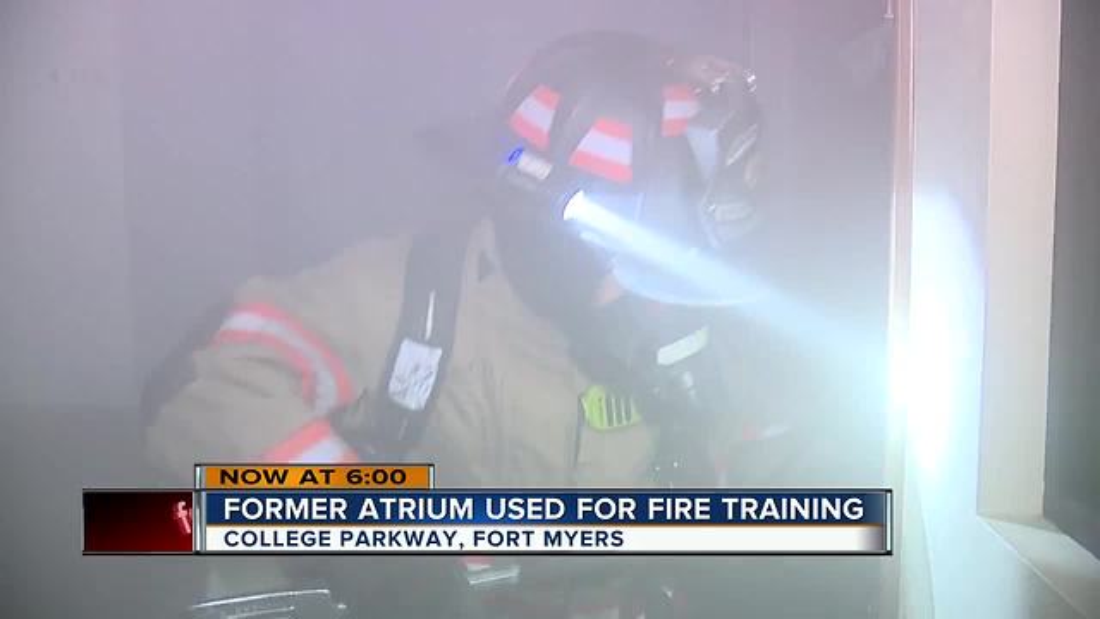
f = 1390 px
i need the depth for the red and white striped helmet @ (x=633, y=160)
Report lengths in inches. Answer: 52.9 inches
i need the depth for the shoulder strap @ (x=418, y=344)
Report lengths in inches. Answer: 53.4 inches
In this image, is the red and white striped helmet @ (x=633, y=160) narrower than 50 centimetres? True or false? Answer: true
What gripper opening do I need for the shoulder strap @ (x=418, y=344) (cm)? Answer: 5.6 centimetres
